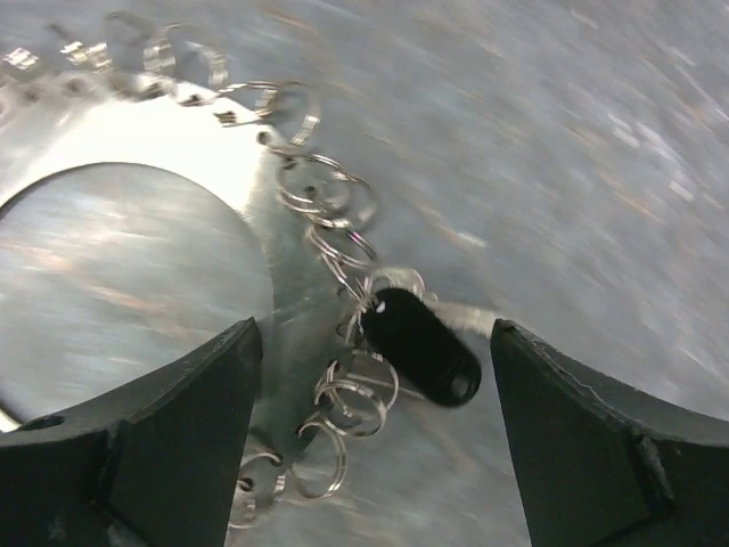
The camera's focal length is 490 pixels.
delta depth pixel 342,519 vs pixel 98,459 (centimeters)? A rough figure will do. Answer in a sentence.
In this image, pixel 342,519 is behind pixel 98,459 by roughly 9 cm.
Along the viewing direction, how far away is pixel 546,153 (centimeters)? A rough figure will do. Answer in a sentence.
Pixel 546,153 sits 17 cm from the camera.
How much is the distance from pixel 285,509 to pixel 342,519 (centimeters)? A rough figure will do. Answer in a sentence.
The vector from pixel 285,509 to pixel 342,519 has a length of 2 cm.
